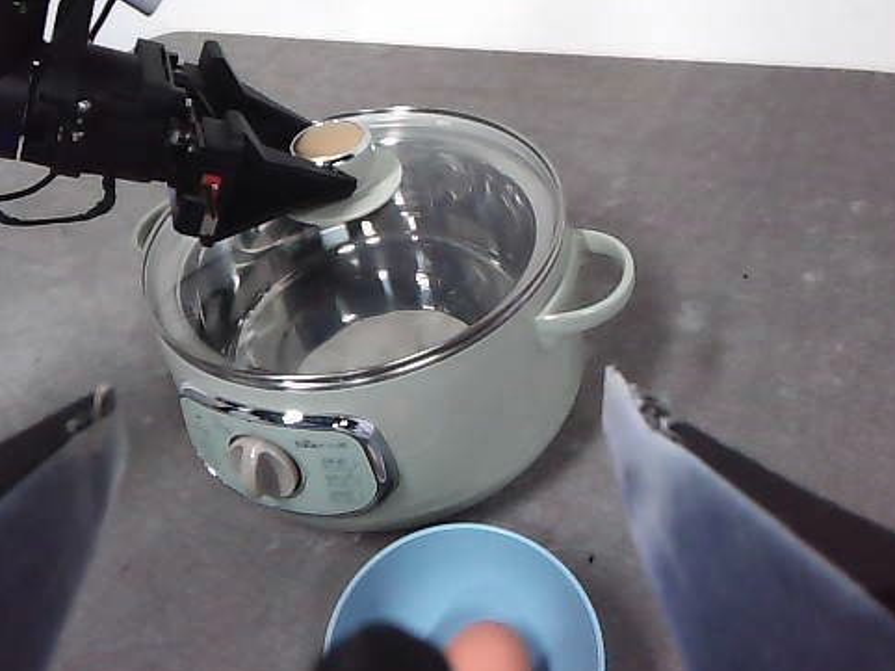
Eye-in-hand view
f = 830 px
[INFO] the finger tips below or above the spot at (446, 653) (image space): above
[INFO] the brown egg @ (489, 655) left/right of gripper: right
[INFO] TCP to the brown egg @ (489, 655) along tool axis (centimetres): 16.3
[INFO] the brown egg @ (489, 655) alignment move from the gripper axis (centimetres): right by 5.3, then down by 22.6
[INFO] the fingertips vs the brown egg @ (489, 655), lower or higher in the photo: higher
